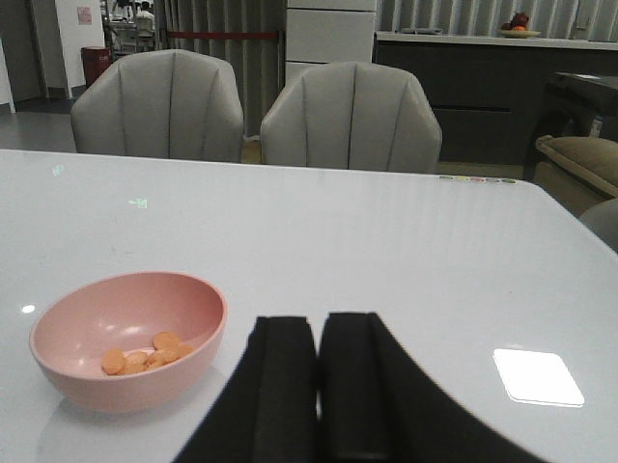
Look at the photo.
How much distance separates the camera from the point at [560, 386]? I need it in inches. around 15.2 inches
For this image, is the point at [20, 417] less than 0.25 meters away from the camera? no
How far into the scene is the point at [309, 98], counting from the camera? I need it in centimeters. around 128.5 centimeters
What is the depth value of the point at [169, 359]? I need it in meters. around 0.371 meters
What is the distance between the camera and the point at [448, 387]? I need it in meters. around 0.379 meters
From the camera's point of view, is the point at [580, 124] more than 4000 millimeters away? no
